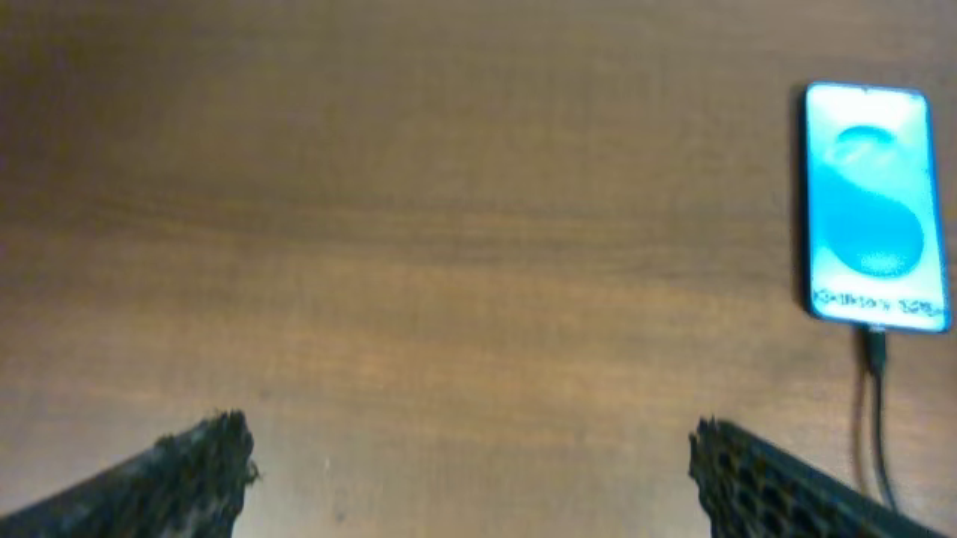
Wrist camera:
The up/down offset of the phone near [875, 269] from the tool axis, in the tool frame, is 2.1 inches down.
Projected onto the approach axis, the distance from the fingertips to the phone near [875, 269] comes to 7.3 inches.
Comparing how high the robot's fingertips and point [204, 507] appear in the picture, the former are higher.
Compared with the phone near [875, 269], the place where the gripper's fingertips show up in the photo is lower.
